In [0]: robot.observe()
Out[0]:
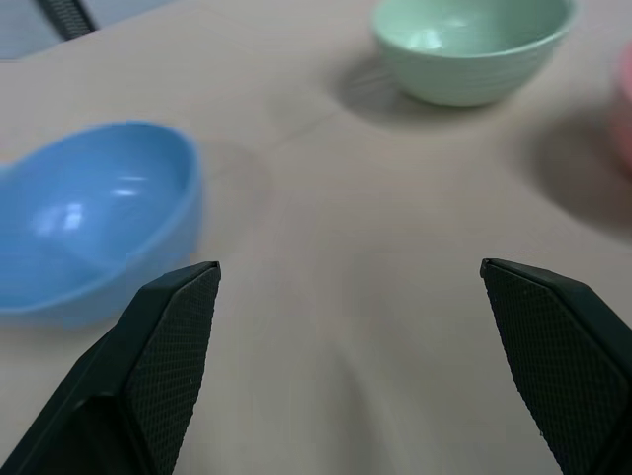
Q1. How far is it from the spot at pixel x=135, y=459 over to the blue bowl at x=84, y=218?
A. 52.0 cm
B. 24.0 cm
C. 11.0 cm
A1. B

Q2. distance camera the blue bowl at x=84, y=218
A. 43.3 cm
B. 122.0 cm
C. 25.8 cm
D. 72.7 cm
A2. C

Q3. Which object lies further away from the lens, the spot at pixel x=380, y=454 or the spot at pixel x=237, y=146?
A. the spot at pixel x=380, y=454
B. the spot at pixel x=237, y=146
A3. B

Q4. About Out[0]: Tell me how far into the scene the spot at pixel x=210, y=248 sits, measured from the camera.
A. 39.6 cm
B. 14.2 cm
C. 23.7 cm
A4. C

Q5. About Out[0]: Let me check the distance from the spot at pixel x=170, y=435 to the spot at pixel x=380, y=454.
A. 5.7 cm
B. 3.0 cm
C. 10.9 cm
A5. C

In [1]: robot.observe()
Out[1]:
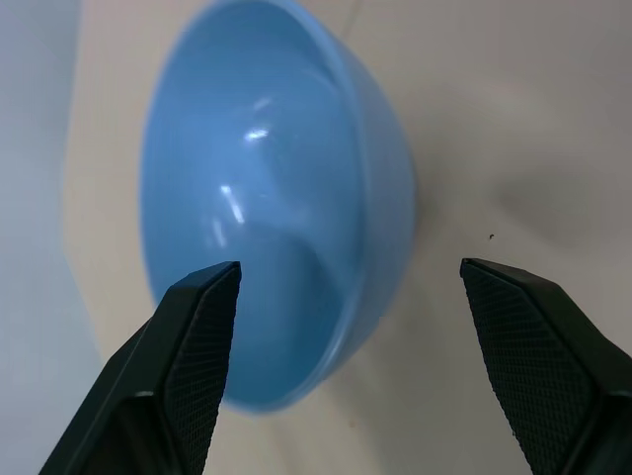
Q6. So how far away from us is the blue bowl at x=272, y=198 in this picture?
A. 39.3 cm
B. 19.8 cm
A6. B

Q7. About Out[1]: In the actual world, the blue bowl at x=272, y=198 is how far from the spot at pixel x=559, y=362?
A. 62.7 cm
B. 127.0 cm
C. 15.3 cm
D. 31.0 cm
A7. C

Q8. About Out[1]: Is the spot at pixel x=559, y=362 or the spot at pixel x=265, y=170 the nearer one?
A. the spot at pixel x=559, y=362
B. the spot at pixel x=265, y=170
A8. A

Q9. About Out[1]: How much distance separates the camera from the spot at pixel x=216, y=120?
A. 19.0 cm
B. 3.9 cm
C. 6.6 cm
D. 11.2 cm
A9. A

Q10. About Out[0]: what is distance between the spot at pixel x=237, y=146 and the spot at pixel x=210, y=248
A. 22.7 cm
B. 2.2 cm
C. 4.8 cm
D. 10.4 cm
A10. D

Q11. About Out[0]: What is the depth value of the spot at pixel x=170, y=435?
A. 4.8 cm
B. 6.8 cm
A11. B

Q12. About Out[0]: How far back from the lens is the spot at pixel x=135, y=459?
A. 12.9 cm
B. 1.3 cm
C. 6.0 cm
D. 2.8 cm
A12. C

